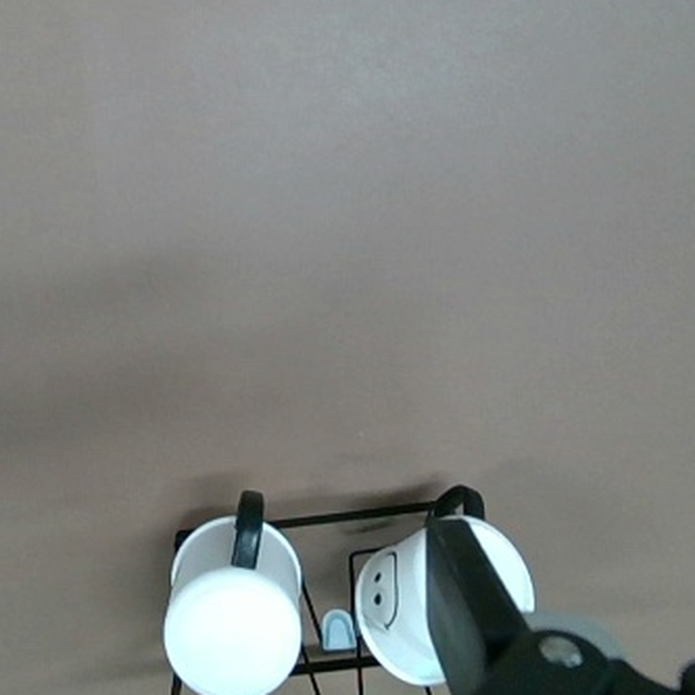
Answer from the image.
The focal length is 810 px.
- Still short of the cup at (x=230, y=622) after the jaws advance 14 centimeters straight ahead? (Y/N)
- Y.
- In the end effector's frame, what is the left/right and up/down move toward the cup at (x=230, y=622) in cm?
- Right 0.6 centimeters, down 21.6 centimeters.
